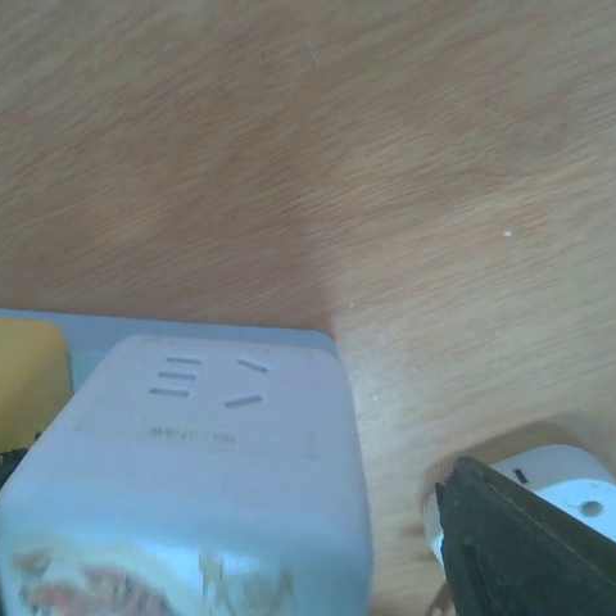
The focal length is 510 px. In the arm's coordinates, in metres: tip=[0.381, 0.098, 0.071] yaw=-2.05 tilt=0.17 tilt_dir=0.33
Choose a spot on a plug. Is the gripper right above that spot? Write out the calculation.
Plug: at (194, 487)
Going straight down, the gripper lands at: (238, 483)
Gap right in the image ~ -0.004 m
Gap up in the image ~ 0.014 m
Image right, in the arm's axes = (cos(yaw), sin(yaw)) = (cos(-2.05), sin(-2.05)) = (-0.461, -0.887)
Image up, in the arm's axes = (-sin(yaw), cos(yaw)) = (0.887, -0.461)
Move = gap right * image right + gap up * image up = -0.004 * (-0.461, -0.887) + 0.014 * (0.887, -0.461) = (0.014, -0.003) m
Target = tip + move = (0.381, 0.098) + (0.014, -0.003) = (0.395, 0.095) m
Length of the move = sqrt(0.014**2 + (-0.003)**2) = 0.014 m
Lined up (within 0.02 m)? 0.014 < 0.02, so yes
